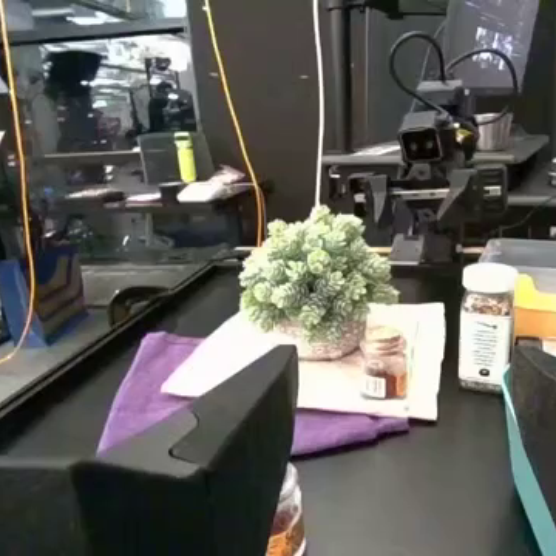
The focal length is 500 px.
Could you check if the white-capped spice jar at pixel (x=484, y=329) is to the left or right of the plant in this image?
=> right
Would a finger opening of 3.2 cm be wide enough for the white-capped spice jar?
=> no
